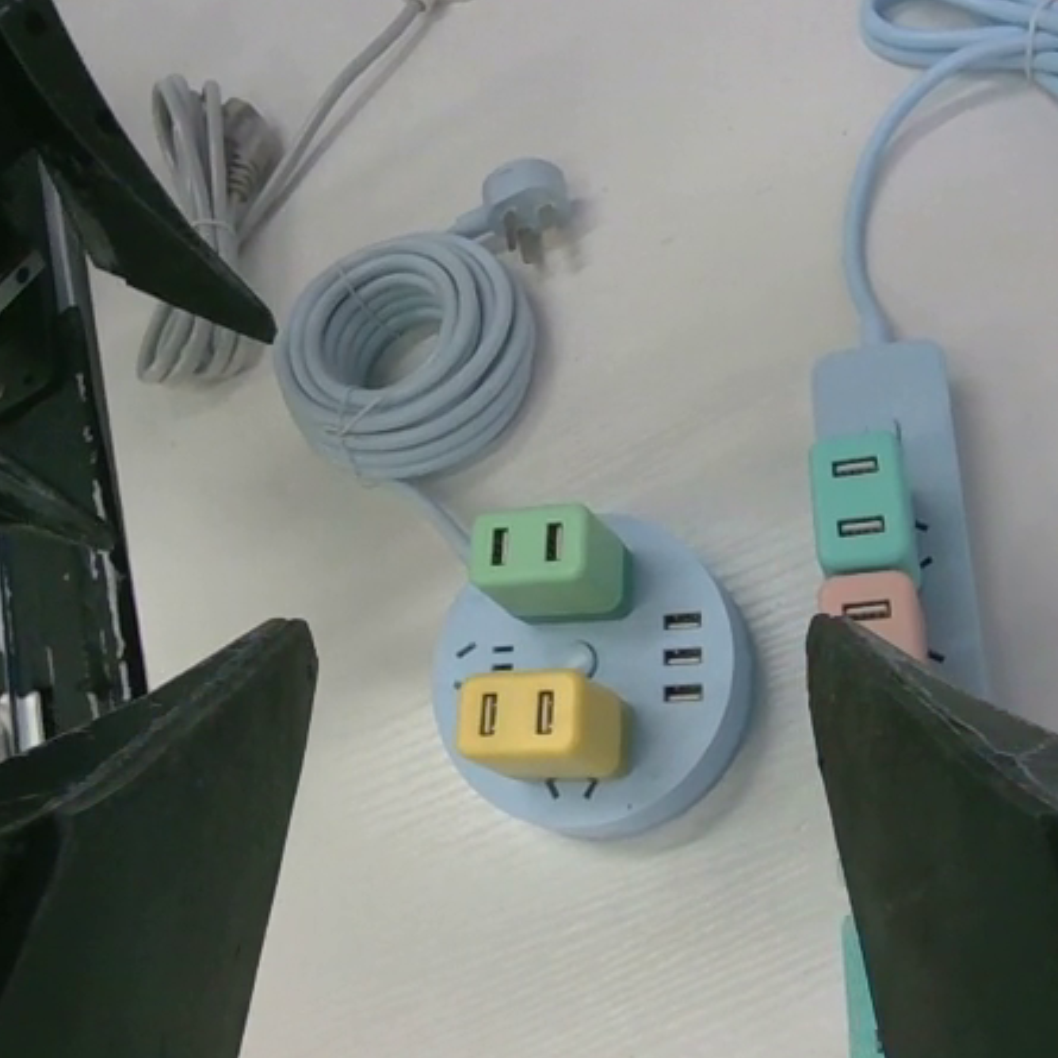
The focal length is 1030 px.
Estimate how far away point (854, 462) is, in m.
0.29
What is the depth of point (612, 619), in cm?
34.5
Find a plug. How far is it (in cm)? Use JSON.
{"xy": [538, 716], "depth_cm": 29.2}
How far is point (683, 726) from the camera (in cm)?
32.4
